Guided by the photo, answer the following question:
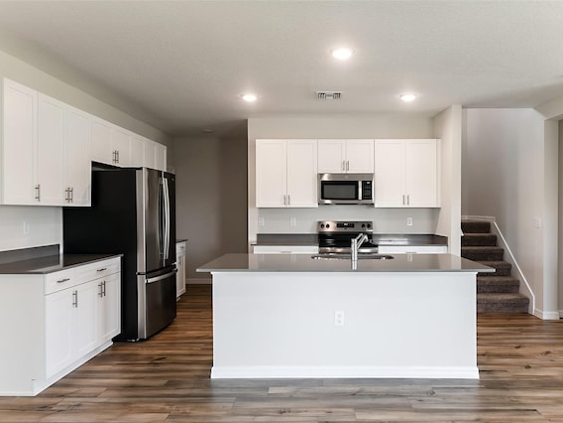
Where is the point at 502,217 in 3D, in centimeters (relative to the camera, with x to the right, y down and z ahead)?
(321, 9, 635)

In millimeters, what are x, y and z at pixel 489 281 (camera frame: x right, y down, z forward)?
(2793, 940, 5870)

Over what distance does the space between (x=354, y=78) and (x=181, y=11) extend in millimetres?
1939

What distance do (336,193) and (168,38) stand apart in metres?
3.13

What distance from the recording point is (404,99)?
504 cm

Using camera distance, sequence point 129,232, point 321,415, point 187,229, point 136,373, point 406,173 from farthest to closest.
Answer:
point 187,229 → point 406,173 → point 129,232 → point 136,373 → point 321,415

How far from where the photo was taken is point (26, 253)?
3.82 m

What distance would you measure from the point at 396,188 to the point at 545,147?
5.92ft

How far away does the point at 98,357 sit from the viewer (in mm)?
3953

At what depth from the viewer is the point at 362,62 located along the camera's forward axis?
12.3 ft

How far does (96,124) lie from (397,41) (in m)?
3.01

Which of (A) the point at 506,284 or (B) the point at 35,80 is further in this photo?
(A) the point at 506,284

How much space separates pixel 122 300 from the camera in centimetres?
444

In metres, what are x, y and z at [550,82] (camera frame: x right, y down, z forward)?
(2.68, -1.28, 4.33)

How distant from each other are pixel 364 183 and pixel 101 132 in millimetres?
3172

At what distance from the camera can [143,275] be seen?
4.42 m

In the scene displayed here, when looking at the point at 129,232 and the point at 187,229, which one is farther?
the point at 187,229

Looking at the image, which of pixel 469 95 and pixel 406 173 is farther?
pixel 406 173

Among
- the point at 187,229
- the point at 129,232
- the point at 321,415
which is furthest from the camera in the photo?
the point at 187,229

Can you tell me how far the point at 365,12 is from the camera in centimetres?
279

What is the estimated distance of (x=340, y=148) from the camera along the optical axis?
5827 millimetres

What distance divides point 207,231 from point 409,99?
4.30 m

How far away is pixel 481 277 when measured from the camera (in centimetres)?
592
